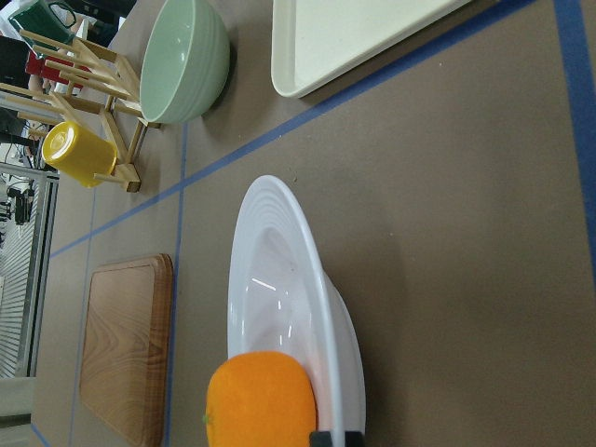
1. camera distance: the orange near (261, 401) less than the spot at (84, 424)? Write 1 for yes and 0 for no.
1
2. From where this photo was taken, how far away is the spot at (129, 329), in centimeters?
51.9 centimeters
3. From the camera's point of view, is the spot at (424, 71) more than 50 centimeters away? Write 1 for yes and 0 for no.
0
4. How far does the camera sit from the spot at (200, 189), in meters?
0.452 meters
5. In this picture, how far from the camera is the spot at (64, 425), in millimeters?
759 millimeters
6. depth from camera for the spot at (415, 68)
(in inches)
9.7 inches
